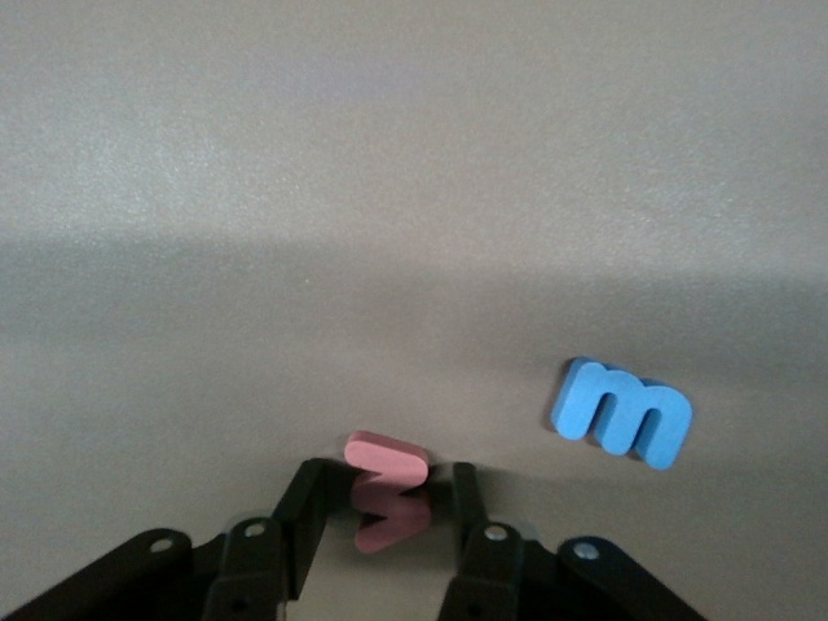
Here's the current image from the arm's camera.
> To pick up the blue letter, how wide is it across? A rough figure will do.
23mm
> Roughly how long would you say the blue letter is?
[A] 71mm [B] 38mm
[B]
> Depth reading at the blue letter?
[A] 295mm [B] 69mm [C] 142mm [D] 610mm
[C]
